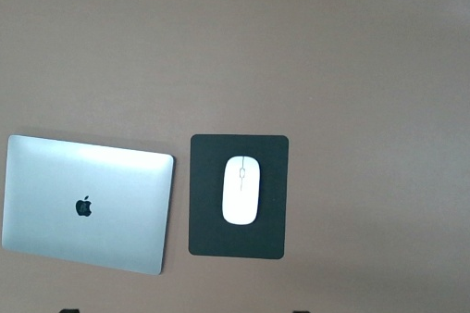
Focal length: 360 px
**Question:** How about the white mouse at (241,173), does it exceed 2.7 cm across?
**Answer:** Yes

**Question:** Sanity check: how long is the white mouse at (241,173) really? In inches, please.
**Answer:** 4.4 in

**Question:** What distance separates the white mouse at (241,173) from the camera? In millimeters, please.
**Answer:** 595 mm

